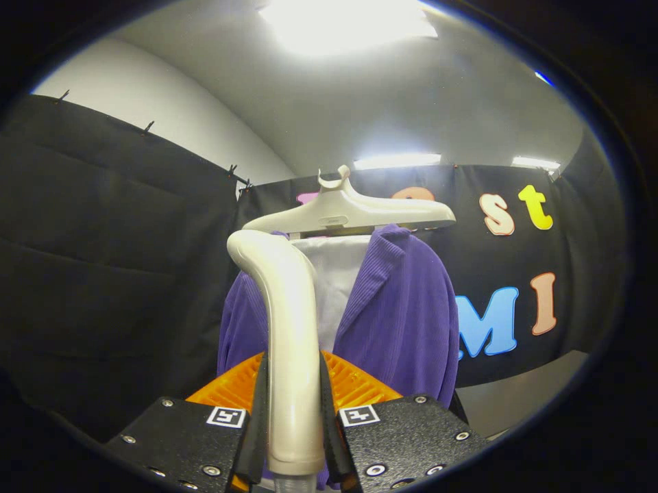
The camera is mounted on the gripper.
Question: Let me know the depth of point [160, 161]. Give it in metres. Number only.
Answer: 0.723

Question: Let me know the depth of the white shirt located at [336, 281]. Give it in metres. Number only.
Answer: 0.305

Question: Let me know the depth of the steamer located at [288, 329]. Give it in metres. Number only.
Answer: 0.112

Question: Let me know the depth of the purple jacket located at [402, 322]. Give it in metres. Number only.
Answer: 0.241

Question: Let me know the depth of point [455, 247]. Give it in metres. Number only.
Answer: 0.800

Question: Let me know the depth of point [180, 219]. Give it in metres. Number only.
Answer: 0.797

